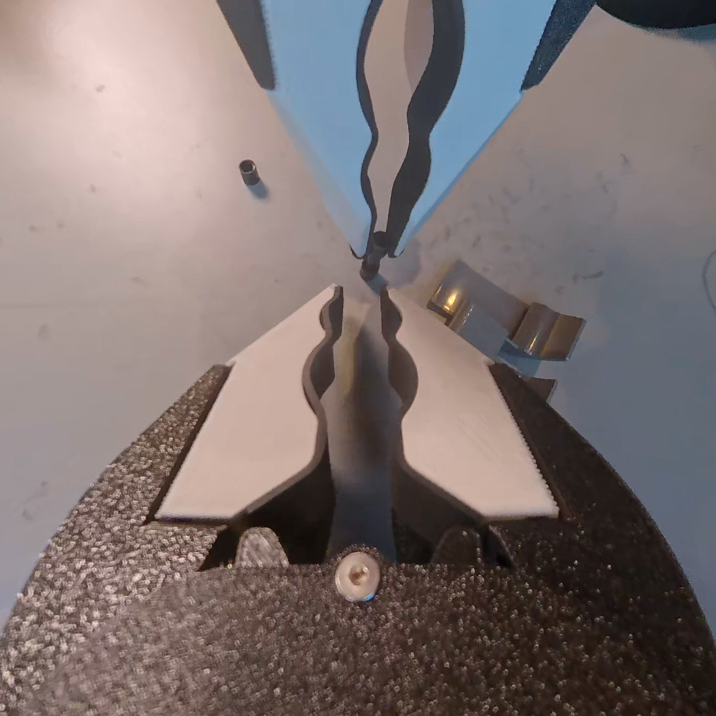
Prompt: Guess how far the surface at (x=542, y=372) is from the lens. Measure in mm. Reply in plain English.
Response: Estimated at 160 mm.

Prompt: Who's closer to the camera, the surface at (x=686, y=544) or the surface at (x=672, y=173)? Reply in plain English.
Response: That would be the surface at (x=686, y=544).

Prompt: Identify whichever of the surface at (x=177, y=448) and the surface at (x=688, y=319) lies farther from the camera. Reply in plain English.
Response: Farther: the surface at (x=688, y=319)

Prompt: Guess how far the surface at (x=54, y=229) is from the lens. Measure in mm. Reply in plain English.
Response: Looks like 159 mm.

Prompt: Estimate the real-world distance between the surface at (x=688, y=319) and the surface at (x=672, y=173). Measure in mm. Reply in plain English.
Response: approx 79 mm

